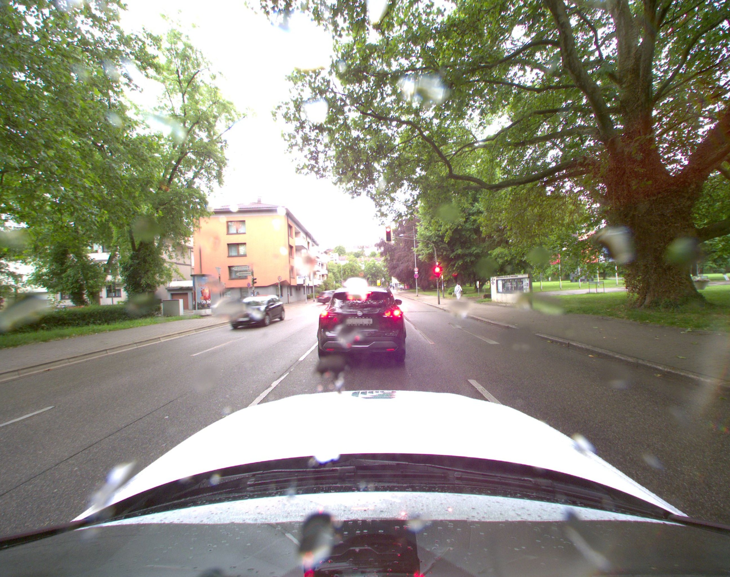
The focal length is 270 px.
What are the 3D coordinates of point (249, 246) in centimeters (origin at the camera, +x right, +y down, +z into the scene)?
(-1488, -486, 3377)

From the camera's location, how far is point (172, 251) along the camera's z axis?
51.6 ft

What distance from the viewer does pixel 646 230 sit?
9125 mm

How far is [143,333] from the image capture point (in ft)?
36.5

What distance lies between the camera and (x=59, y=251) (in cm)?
1830

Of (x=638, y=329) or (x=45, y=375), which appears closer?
(x=45, y=375)

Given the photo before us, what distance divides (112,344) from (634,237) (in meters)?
17.5

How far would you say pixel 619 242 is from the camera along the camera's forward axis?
8966 millimetres

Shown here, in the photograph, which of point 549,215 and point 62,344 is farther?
point 549,215

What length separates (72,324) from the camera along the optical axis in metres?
13.3

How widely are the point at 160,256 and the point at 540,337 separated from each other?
2020 centimetres

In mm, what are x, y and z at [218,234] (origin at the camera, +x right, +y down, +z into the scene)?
(-18628, -6395, 33641)

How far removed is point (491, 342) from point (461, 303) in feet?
48.7

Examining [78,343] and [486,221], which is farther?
[486,221]

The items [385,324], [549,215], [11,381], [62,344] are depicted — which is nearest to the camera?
[385,324]

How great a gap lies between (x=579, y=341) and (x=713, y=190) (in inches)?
605

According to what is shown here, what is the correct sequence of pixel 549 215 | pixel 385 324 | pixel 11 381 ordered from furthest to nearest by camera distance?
pixel 549 215
pixel 11 381
pixel 385 324

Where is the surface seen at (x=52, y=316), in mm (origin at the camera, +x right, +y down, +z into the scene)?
(-14487, 1344, 12471)

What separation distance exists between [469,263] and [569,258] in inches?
592

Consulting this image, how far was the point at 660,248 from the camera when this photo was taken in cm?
915

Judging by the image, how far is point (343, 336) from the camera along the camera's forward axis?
17.3 feet

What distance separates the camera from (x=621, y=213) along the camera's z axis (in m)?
8.85

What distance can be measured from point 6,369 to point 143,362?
110 inches
